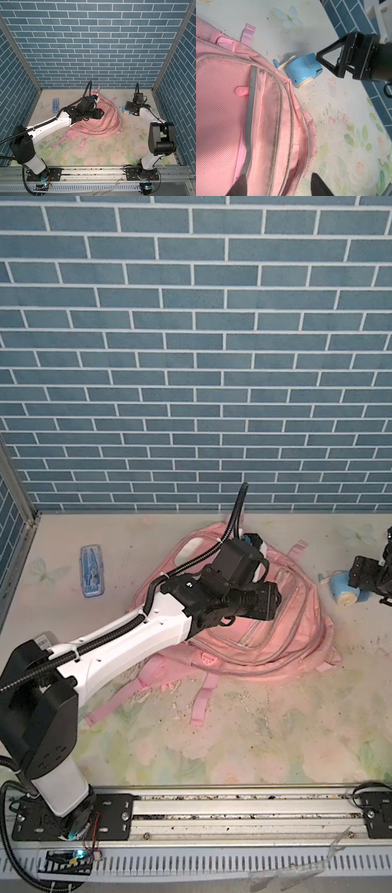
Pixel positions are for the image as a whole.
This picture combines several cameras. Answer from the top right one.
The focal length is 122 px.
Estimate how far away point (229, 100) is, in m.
0.215
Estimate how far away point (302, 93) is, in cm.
36.4
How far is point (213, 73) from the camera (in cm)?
21.5
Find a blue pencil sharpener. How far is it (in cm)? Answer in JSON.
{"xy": [302, 70], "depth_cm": 31.2}
